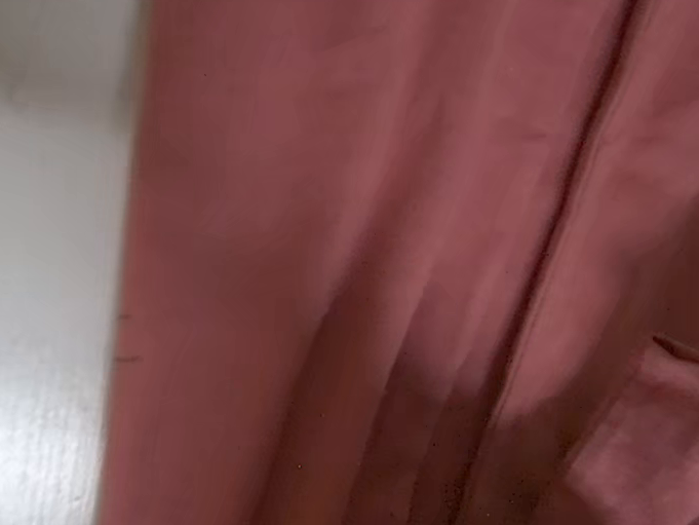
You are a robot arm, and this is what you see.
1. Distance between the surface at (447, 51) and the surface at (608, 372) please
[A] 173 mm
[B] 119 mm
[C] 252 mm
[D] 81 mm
[B]
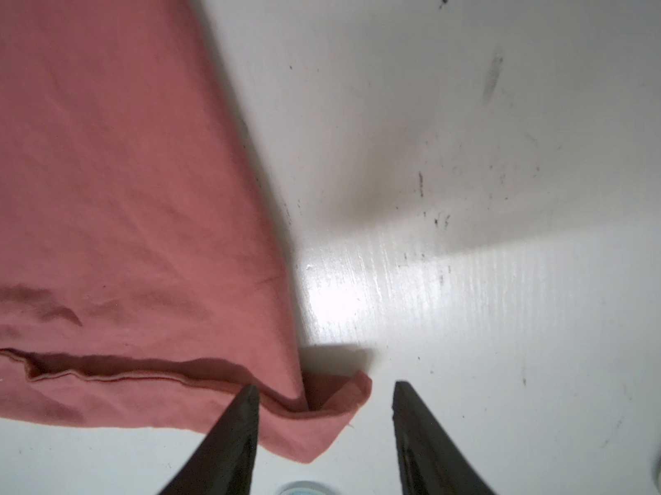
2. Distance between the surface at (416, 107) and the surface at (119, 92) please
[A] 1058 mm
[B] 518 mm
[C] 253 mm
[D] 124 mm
[D]
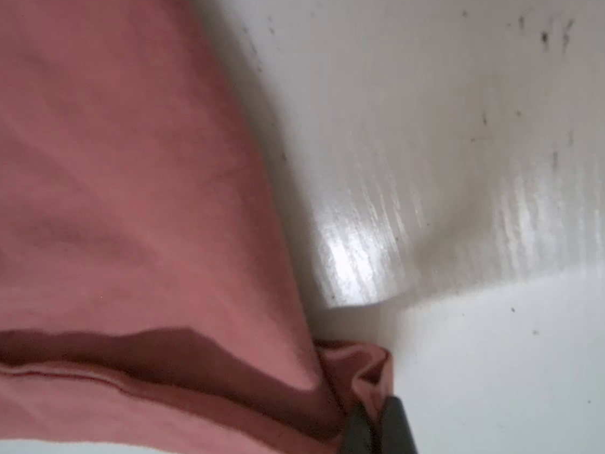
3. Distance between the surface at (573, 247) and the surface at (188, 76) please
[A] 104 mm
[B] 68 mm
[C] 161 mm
[A]
